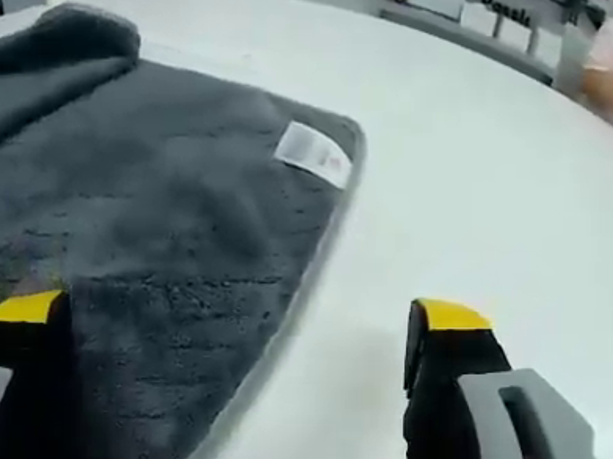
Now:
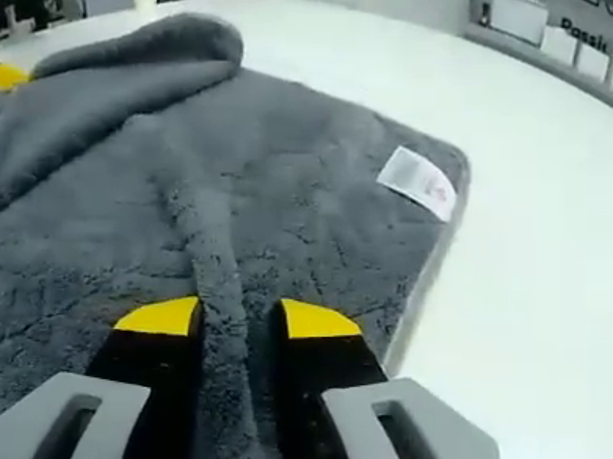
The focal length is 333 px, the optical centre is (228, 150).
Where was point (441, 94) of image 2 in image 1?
[343, 71]
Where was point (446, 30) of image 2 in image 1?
[360, 9]
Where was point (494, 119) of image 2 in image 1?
[398, 92]
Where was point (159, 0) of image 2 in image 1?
out of view
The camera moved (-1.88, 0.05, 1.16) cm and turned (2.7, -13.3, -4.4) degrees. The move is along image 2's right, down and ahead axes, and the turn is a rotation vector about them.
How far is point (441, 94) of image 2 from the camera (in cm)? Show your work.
Match in image 1: (343, 71)
Lens distortion: too large to triangulate
Depth ≈ 32.5 cm
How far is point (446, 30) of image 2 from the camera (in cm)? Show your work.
Match in image 1: (360, 9)
Lens distortion: too large to triangulate
Depth ≈ 194.5 cm
